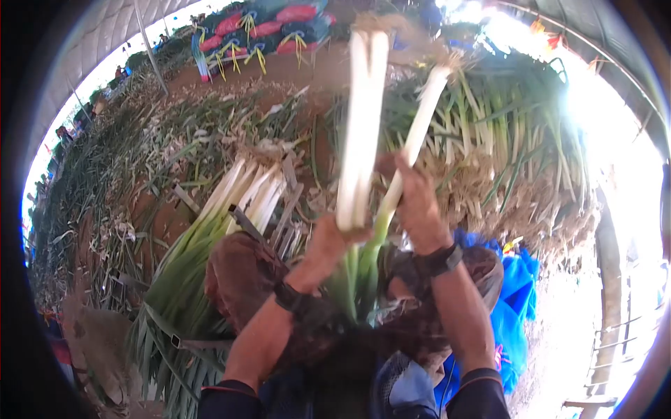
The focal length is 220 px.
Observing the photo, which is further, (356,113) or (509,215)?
(509,215)

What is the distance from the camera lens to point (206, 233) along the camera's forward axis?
558 millimetres

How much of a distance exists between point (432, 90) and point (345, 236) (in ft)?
0.921

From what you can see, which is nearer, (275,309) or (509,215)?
(275,309)

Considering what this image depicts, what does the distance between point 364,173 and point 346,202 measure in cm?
5.1

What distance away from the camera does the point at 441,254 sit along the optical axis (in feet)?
0.937

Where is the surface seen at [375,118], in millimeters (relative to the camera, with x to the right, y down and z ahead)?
(36, -135, 282)

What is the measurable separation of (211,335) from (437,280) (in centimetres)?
53.2

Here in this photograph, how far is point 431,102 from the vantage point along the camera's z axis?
0.996 feet

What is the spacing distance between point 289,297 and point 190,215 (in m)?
0.619

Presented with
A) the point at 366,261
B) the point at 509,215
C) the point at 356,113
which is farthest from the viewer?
the point at 509,215

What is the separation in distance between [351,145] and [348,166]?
3.2 centimetres

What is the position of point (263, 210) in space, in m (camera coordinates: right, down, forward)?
(-0.296, -0.009, 0.689)

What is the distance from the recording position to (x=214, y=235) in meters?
0.560

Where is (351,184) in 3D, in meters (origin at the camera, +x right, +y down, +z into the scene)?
(0.001, -0.042, 0.321)

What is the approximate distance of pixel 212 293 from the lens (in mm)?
380

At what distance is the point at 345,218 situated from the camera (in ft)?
1.129

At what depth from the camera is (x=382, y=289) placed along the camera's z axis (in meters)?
0.780

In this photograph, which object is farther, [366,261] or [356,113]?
[366,261]

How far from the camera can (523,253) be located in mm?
832

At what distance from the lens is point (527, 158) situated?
2.146 ft

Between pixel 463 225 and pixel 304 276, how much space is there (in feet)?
2.545

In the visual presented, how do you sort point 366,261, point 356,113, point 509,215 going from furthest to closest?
point 509,215 > point 366,261 > point 356,113
